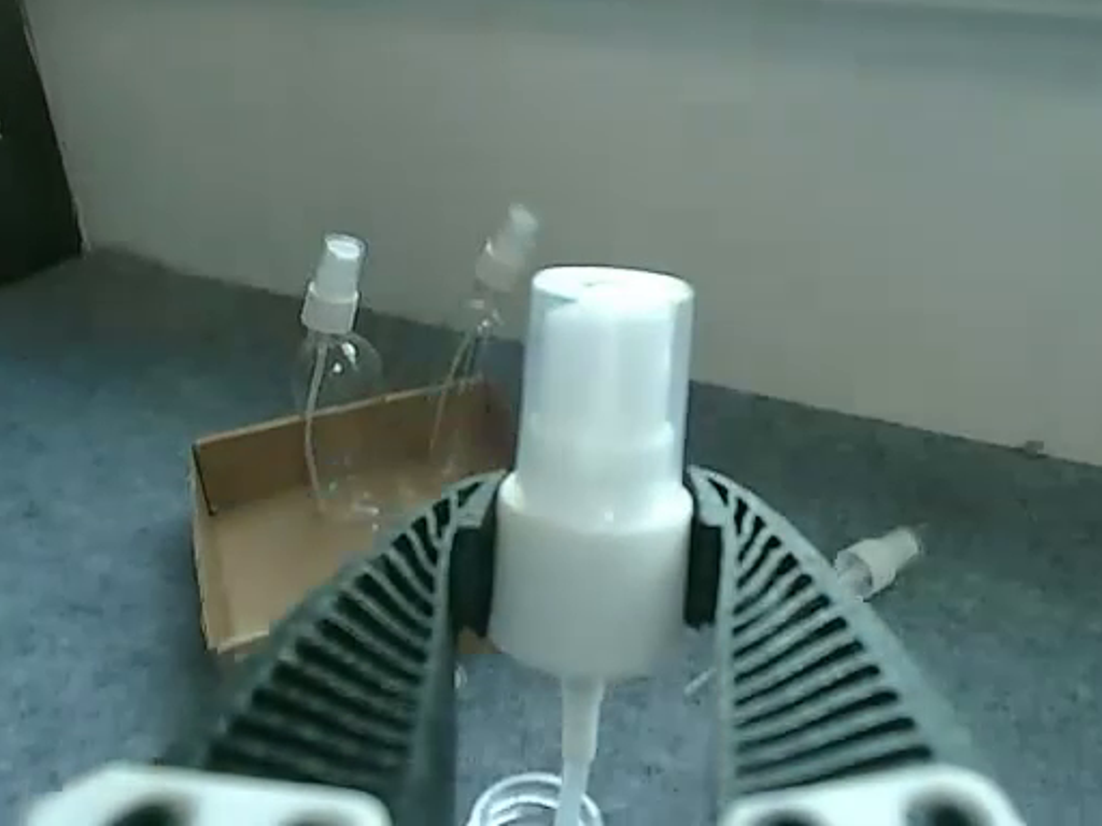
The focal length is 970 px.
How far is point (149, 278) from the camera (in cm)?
74.0
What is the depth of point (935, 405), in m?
0.546
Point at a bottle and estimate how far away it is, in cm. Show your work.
Pixel: (338, 368)
Endpoints: (293, 376), (379, 377)
Apparent size = √((379 − 293)² + (377 − 376)²) = 86 px
True size ≈ 3.9 cm
Depth = focal length × true size ÷ apparent size = 970 × 3.9 ÷ 86 = 44.0 cm
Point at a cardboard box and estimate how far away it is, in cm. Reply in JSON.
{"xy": [265, 547], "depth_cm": 46.1}
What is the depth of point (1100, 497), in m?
0.492
